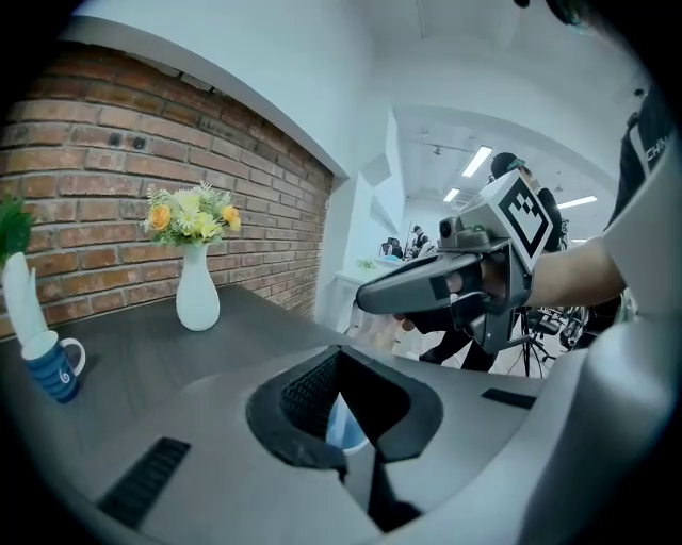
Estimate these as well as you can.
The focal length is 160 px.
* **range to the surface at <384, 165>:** 107.2 centimeters
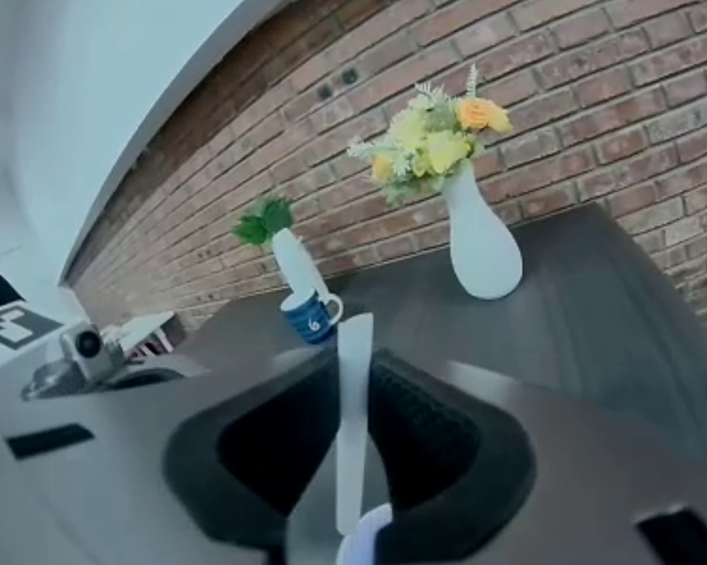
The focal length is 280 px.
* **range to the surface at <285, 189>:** 73.5 centimeters
